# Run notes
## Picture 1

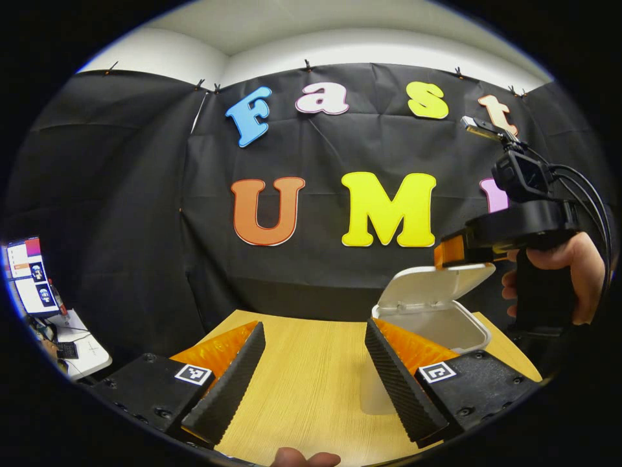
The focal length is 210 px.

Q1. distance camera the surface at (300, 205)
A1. ~731 millimeters

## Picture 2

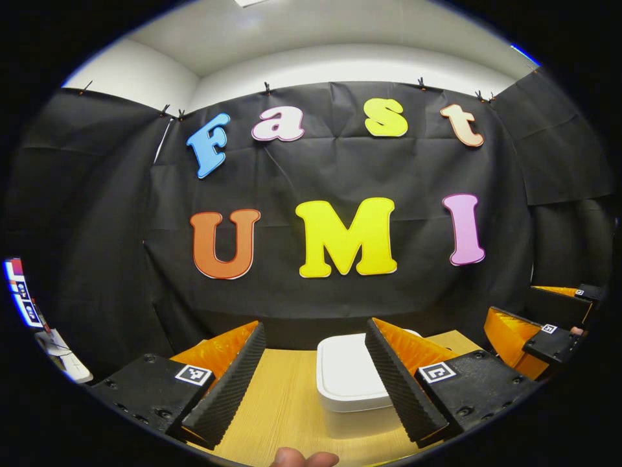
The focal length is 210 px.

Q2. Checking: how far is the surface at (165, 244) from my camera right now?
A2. ~697 millimeters

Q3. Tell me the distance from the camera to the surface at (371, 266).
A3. ~679 millimeters

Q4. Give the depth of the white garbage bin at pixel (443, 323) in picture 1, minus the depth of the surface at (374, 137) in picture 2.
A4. -390 millimeters

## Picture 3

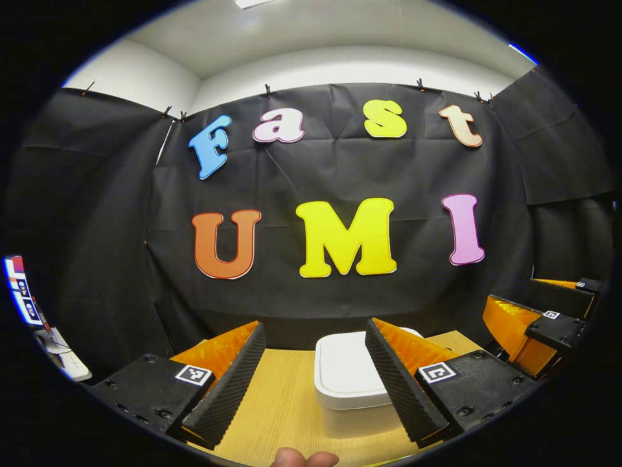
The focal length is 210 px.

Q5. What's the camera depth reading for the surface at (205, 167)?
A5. ~767 millimeters

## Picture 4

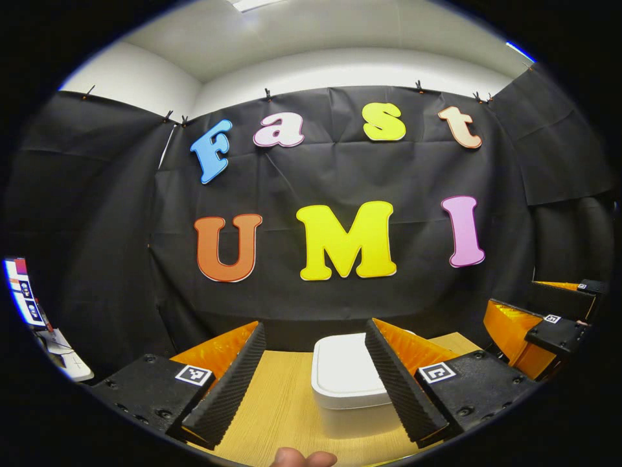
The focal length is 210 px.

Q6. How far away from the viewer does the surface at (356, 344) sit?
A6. ~332 millimeters

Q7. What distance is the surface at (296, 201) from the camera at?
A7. ~738 millimeters

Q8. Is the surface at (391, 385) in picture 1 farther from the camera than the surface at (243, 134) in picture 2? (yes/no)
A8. no

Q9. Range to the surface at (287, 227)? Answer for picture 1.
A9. ~743 millimeters

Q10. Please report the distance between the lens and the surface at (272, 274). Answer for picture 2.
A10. ~694 millimeters

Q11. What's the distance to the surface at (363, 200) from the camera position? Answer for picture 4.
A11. ~714 millimeters

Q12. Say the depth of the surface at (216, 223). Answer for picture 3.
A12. ~735 millimeters

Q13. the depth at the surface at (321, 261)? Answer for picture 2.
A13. ~689 millimeters

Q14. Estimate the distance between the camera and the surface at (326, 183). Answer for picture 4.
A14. ~734 millimeters

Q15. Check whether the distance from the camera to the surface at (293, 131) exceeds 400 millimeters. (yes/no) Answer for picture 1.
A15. yes

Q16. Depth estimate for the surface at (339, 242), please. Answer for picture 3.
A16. ~695 millimeters

